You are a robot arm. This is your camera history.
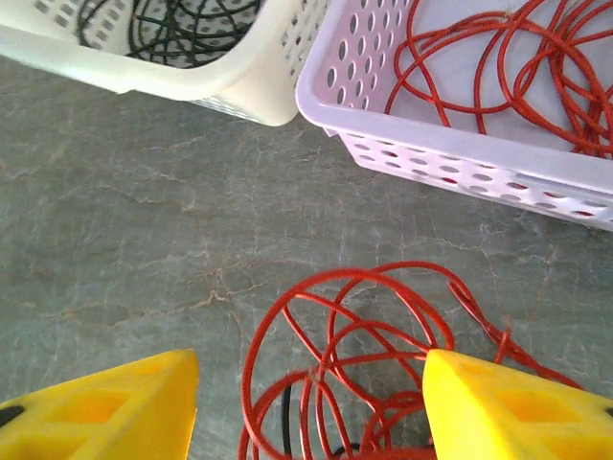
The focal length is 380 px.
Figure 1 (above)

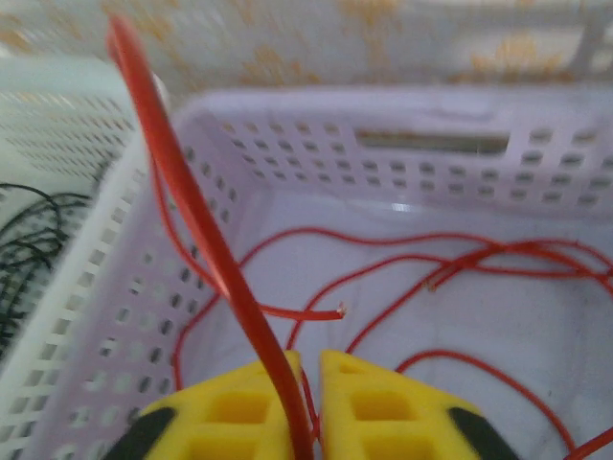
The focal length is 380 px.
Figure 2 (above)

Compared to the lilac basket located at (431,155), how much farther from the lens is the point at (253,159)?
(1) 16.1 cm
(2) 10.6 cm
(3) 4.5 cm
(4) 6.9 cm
3
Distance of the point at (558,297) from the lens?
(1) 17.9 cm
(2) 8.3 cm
1
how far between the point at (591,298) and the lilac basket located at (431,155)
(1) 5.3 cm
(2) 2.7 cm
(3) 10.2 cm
3
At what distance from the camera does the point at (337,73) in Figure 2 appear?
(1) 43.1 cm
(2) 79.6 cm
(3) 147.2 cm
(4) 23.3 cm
4
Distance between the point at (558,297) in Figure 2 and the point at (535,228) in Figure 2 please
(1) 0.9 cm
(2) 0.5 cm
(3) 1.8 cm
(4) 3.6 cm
4
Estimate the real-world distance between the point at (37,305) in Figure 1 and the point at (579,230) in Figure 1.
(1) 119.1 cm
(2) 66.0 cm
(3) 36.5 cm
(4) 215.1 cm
3
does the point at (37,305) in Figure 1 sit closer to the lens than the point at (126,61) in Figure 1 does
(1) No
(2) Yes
1
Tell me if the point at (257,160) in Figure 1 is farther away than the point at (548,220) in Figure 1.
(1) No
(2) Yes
2
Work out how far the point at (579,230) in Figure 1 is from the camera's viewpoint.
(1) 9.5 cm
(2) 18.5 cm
2
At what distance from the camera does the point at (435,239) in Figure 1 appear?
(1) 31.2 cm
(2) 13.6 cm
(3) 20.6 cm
3
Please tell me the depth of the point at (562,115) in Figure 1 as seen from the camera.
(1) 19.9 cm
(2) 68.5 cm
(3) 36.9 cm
1
